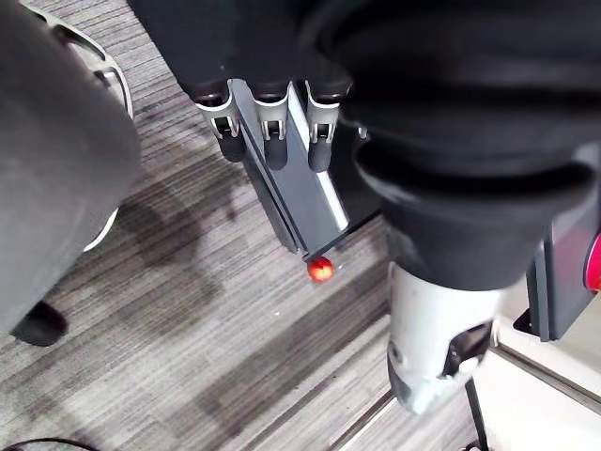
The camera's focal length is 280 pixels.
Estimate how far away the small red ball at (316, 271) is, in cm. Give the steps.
True size ≈ 6.2 cm
Edges: (308, 275), (331, 264)
Size in the image = √((331 - 308)² + (275 - 264)²) = 25 px
Distance = focal length × true size / size in the image = 280 × 6.2 / 25 = 69.4 cm
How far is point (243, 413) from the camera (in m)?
0.71
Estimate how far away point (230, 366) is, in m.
0.67
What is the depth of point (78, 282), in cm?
52.5
